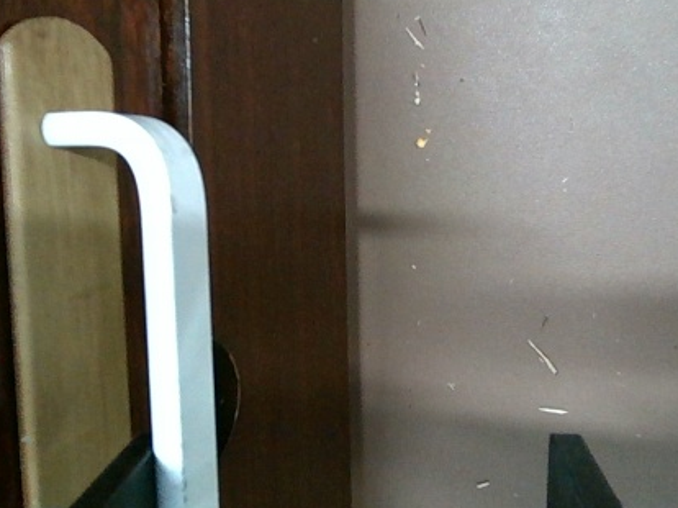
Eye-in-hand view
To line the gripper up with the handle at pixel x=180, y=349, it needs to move 3.6cm left.
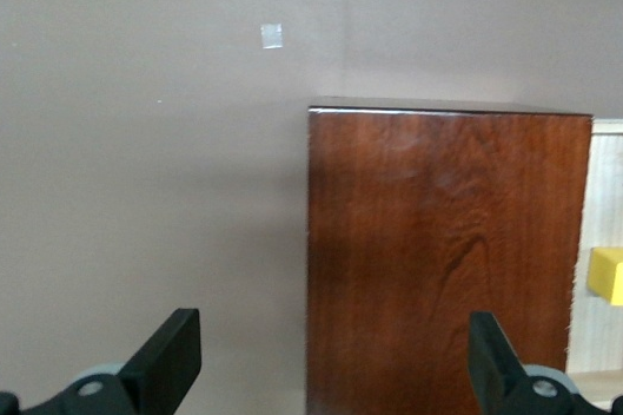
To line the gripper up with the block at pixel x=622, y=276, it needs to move 28.8cm right.
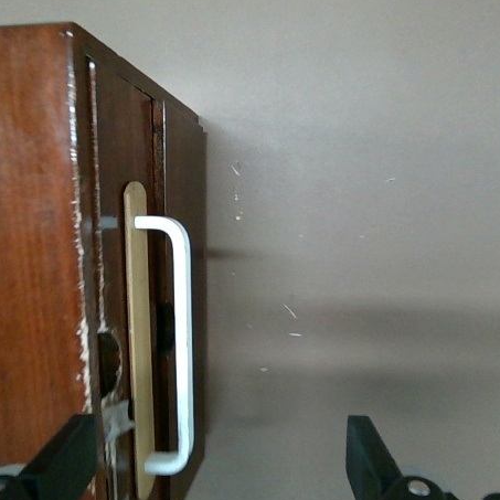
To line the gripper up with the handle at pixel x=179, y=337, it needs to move 3.1cm left.
